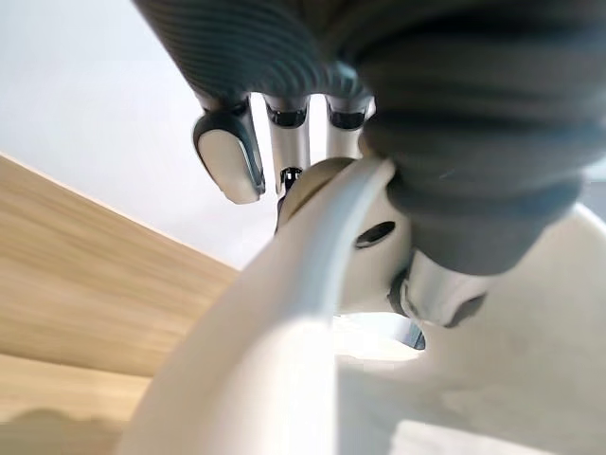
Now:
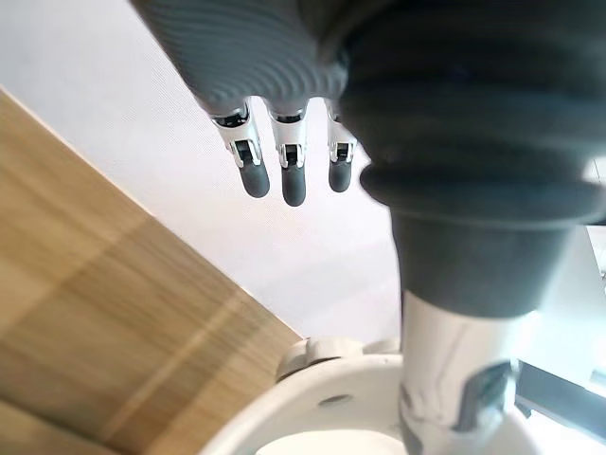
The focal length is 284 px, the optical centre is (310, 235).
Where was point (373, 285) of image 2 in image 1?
[274, 221]
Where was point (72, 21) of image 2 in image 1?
out of view
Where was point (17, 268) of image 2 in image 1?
out of view
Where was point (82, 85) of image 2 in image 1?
out of view
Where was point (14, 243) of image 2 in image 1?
out of view
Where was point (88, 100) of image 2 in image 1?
out of view
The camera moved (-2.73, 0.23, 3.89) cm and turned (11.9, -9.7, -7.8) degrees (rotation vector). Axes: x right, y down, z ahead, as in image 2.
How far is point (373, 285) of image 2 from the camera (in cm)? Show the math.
In image 1: (274, 221)
Lens distortion: small
Without the rotation = (274, 221) rotated by (-11.9, 9.7, 7.8) degrees = (320, 279)
Shift in x = 320 - 373 = -53 px
Pixels from centre = 320 - 310 = 10 px
Depth = (focal length · move right - pixels from centre · move ahead) / shift = (284 · (-2.73) - 10 · 3.89) / (-53) = (-775.32 - 38.9) / (-53) = -814.22 / (-53) = 15.4 cm
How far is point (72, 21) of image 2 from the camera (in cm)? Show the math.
In image 1: out of view, so can't triangulate
Depth by eye ≈ 8.2 cm
